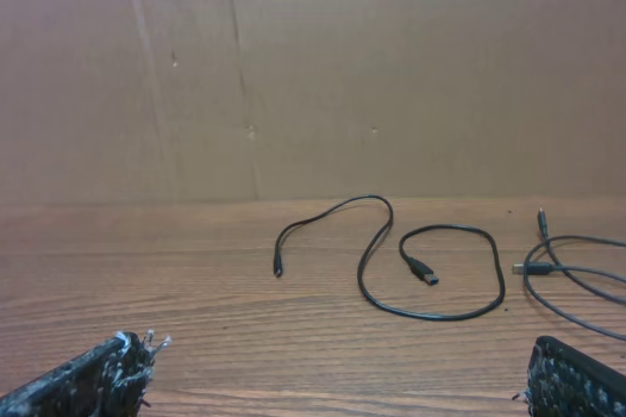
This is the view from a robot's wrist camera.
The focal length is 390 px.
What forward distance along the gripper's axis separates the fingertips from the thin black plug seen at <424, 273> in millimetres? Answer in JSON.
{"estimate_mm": 284}
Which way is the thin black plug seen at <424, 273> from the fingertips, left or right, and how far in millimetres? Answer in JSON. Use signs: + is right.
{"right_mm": 86}
